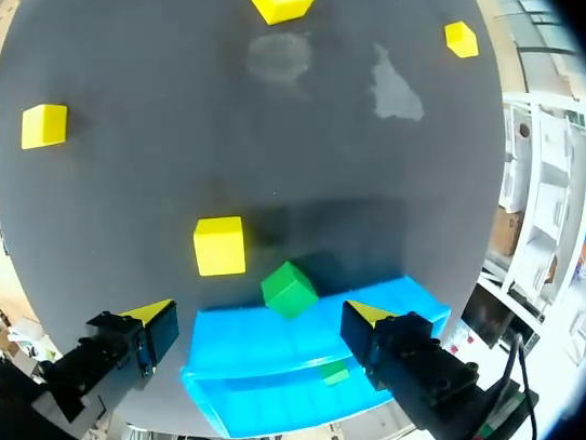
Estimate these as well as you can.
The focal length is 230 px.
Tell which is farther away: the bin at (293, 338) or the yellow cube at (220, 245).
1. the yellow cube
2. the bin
2
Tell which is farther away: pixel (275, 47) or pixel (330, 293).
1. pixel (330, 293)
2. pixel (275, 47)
1
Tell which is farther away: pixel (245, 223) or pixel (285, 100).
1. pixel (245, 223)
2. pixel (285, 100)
1
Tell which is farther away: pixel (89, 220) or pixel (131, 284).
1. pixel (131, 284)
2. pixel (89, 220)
1
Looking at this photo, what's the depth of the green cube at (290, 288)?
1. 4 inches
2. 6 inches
2
